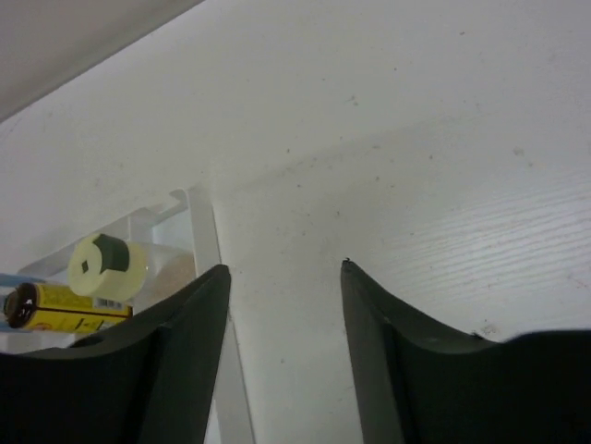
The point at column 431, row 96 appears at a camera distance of 307 millimeters.
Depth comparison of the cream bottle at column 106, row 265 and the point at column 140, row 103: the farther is the point at column 140, row 103.
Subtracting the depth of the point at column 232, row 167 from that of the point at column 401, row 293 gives -102 millimeters.
